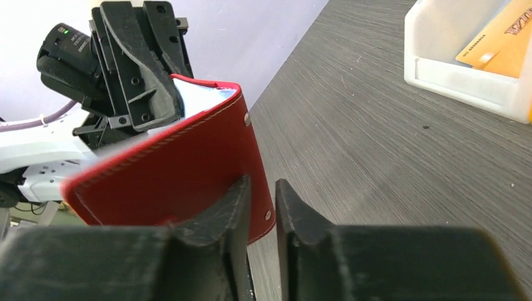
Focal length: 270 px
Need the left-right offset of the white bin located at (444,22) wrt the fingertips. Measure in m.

That's 0.171 m right.

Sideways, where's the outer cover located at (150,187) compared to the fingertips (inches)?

Maybe 1.7 in left.

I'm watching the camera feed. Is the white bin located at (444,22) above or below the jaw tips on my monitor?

The white bin located at (444,22) appears above the jaw tips in the shot.

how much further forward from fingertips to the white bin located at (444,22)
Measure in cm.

17.6 cm ahead.

